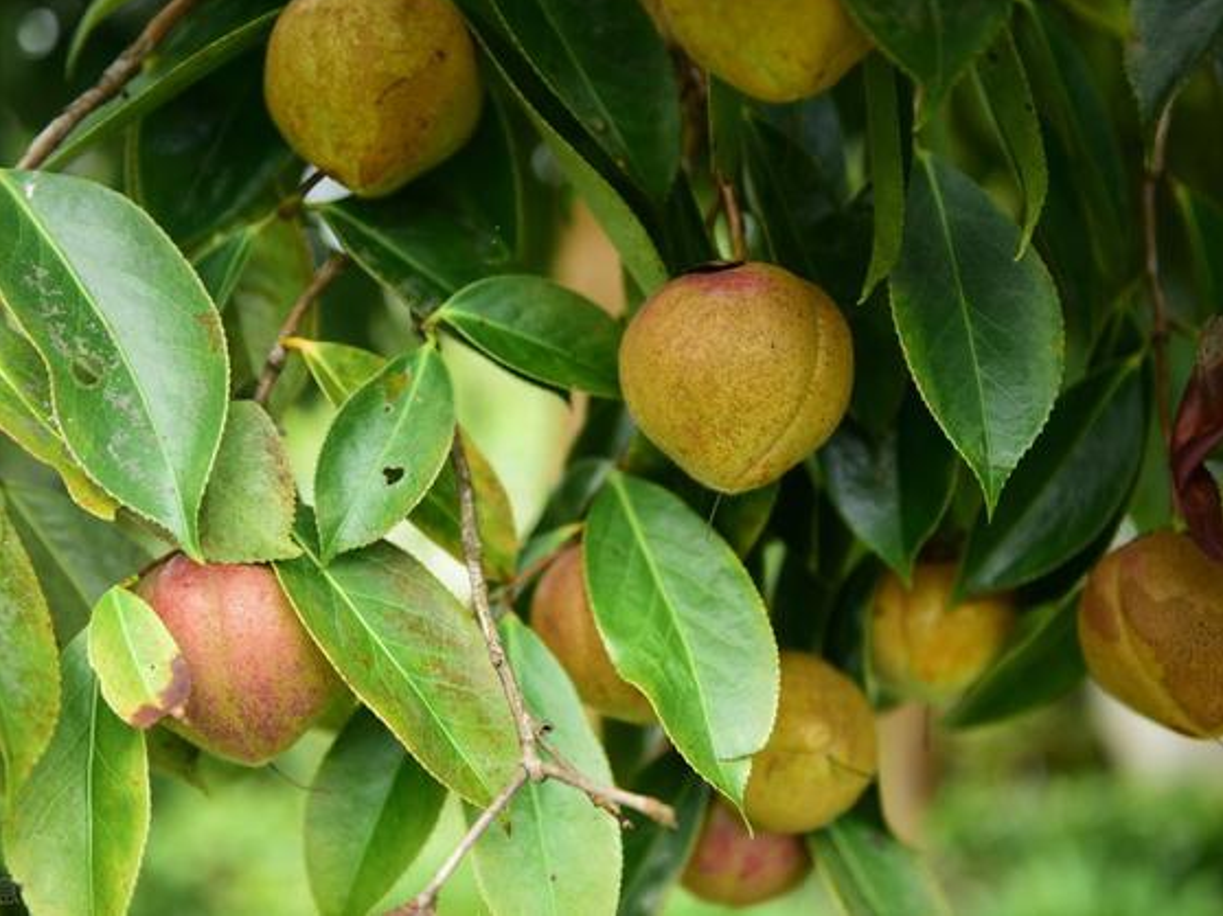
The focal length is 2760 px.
A grasp on the ripening fruit near (x=737, y=373) requires a jaw opening of about 5.0 centimeters.
Seen from the camera, the ripening fruit near (x=737, y=373) lies at a depth of 59.1 centimeters.
Measured across, the reddish camellia fruit near (x=239, y=658) comes to 4.6 centimeters.
